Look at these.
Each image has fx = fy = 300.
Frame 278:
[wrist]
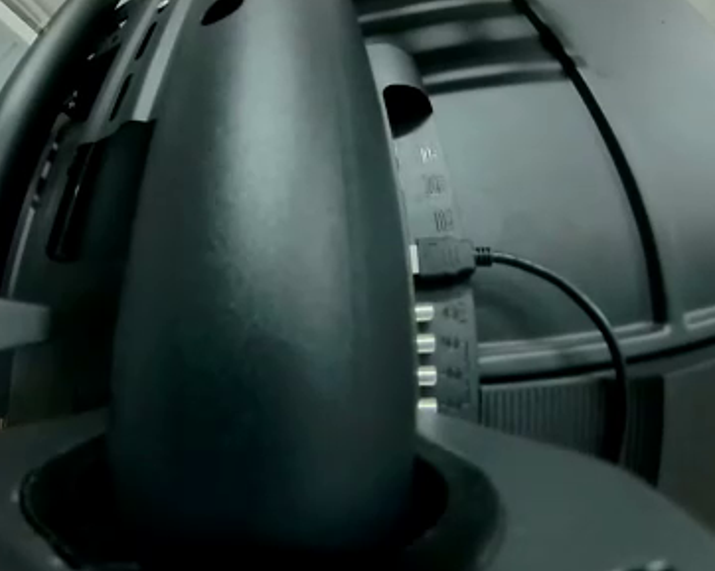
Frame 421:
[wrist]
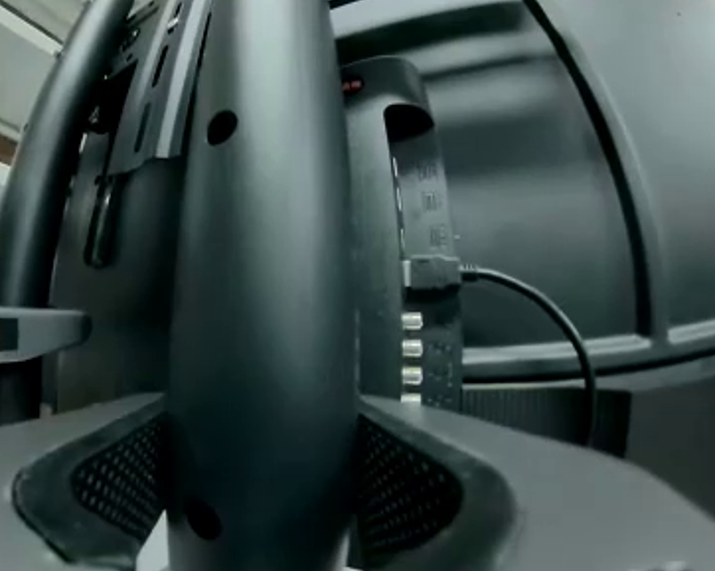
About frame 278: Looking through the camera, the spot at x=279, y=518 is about 7.1 cm away.
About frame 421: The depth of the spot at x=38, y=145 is 11.6 cm.
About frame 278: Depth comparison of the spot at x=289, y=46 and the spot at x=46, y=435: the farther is the spot at x=289, y=46.
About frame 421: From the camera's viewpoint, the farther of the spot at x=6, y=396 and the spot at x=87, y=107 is the spot at x=87, y=107.
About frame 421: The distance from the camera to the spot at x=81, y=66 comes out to 13.5 cm.
